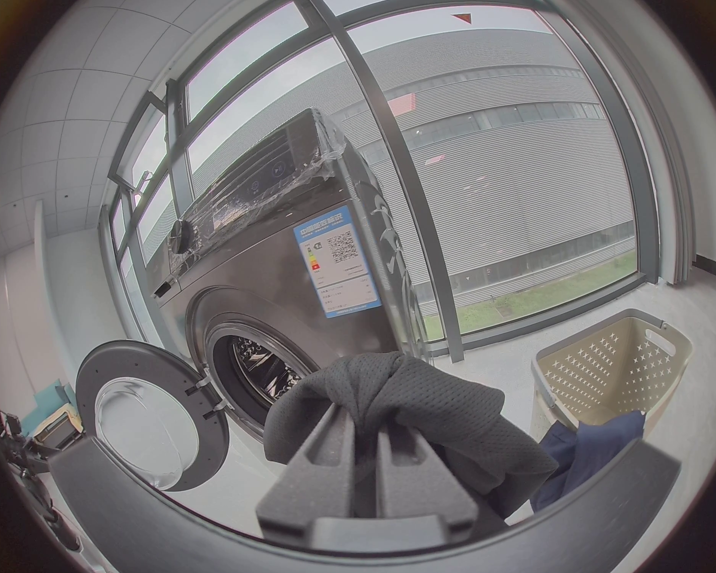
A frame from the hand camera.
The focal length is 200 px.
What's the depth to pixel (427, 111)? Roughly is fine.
0.71 m
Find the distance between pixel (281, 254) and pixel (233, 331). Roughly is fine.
0.18 m
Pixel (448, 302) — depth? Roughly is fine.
0.81 m
